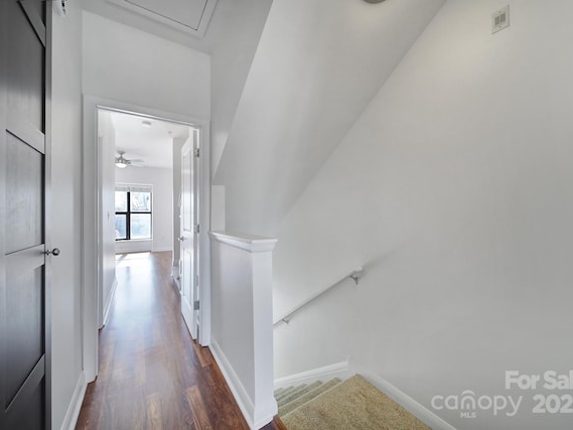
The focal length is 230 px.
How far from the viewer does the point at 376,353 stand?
1.82 m

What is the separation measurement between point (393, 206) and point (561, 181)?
0.82 metres

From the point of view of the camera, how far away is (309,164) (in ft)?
7.52

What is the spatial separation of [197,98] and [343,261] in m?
1.96

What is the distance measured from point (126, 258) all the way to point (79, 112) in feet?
19.2

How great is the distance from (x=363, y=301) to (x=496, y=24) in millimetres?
1915

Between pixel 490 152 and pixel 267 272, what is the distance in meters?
1.37

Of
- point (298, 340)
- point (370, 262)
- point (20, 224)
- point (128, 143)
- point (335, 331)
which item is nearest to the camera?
point (20, 224)

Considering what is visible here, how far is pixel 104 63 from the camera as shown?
1.71 metres

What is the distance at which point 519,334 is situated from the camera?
1146mm

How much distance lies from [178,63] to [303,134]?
122cm

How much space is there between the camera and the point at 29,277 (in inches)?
32.3

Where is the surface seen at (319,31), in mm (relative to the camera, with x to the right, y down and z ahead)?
(198, -1087, 1393)

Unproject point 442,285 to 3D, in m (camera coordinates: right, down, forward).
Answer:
(0.96, 0.44, 1.44)

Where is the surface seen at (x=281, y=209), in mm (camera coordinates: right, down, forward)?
(-58, -56, 2766)

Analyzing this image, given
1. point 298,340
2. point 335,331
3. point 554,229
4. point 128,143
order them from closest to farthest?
point 554,229 → point 335,331 → point 298,340 → point 128,143

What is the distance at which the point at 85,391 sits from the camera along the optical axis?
157 centimetres

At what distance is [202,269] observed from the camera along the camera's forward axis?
2.13 m

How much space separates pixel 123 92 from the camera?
69.7 inches

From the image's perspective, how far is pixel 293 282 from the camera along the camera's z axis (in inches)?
113

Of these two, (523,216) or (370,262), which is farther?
(370,262)

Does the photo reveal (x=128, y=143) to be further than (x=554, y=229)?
Yes

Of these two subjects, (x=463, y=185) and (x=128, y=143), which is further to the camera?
(x=128, y=143)
